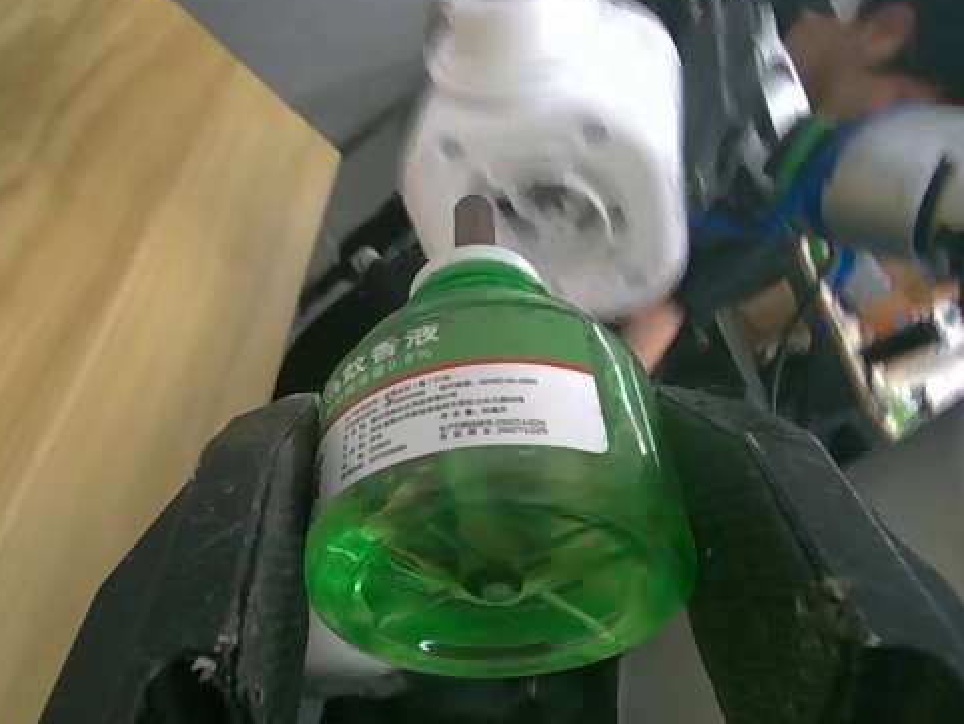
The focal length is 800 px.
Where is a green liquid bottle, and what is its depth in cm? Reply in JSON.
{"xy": [500, 530], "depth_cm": 7.6}
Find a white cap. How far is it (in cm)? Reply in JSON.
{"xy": [473, 253], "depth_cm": 11.2}
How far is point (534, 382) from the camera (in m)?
0.08
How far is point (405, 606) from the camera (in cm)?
8.8
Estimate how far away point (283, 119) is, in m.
0.59
